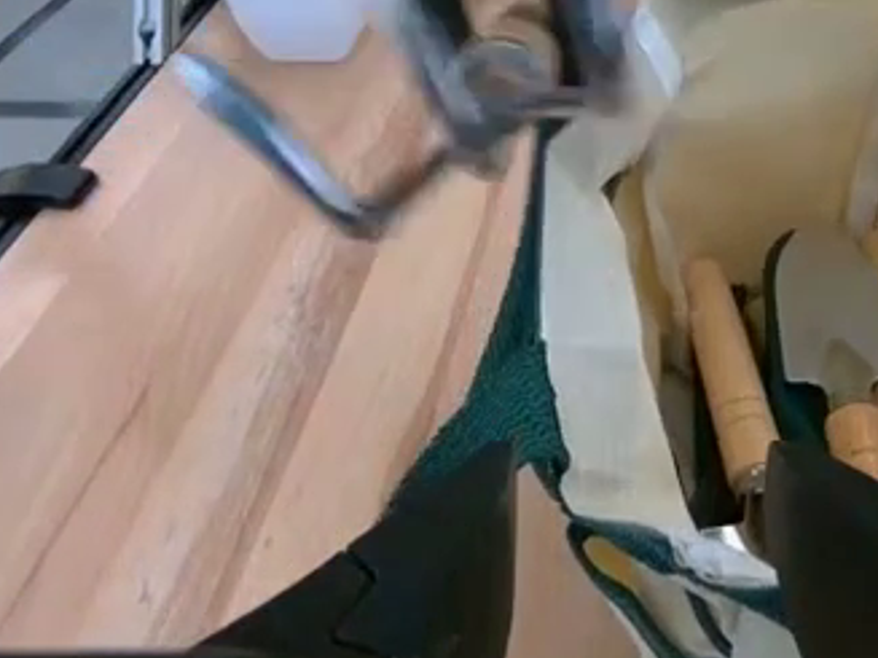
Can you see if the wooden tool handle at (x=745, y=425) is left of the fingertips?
No
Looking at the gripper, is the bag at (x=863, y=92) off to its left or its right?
right
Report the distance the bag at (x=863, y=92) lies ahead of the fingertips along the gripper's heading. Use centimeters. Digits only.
16.6
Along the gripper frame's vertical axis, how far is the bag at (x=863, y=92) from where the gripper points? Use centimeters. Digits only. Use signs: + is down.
-3.1
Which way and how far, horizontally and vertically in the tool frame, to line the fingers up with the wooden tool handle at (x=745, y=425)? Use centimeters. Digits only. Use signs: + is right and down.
(4.4, 5.7)
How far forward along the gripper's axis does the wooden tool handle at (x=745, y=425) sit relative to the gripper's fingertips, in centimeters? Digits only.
12.8
